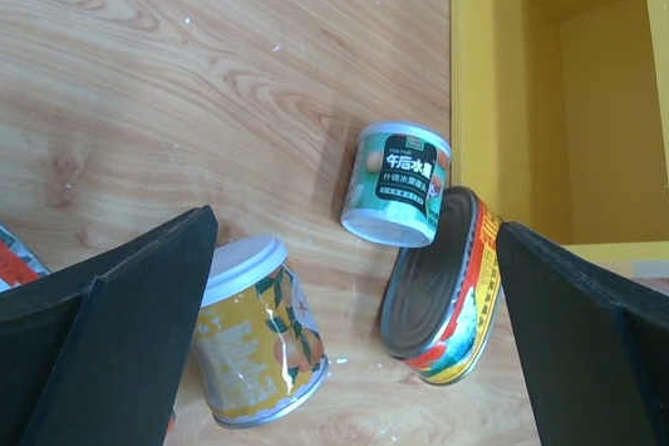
Relative to my gripper, is the fish-labelled can seen at (x=257, y=347) on the left or the right?
(A) left
(B) right
Answer:
A
